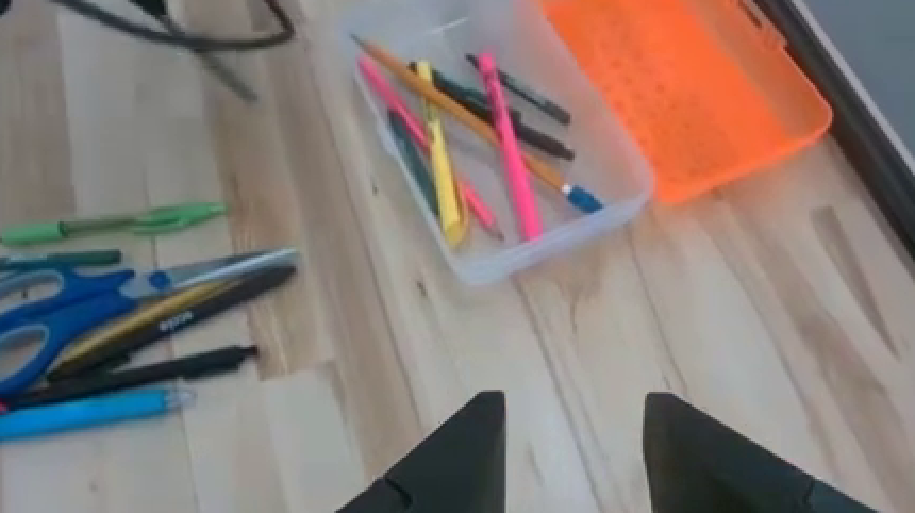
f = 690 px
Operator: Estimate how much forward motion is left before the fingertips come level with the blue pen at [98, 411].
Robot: 22.6cm
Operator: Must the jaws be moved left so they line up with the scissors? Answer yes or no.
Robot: yes
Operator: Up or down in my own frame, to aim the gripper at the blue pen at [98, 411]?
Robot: down
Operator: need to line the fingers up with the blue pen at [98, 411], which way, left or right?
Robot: left
